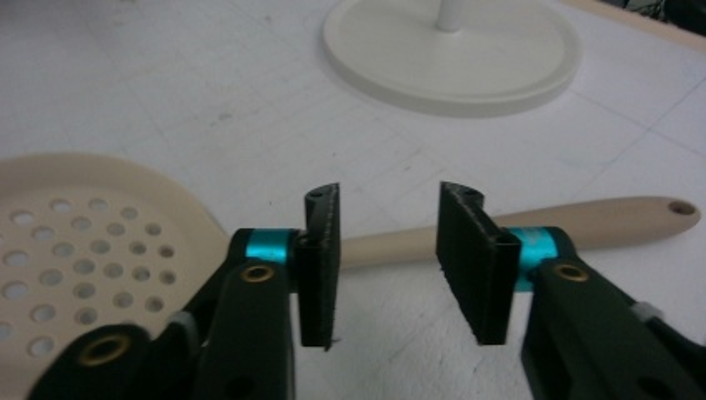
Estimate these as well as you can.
1. Which one is deeper in the image, the surface at (27, 145) or the surface at (125, 214)? Format: JSON
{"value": "surface at (27, 145)"}
2. Can you tell how far the surface at (603, 115) is from the camera, in millimetres? Format: JSON
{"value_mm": 241}
3. Camera-wise, the surface at (360, 74) or the surface at (408, 184), which is closer? Format: JSON
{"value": "surface at (408, 184)"}
4. I'd like the distance from the camera to the surface at (215, 234). Use millimetres. Format: JSON
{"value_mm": 181}
5. Distance between the surface at (303, 182) and the surface at (360, 74) please
Use millimetres. Format: JSON
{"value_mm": 99}
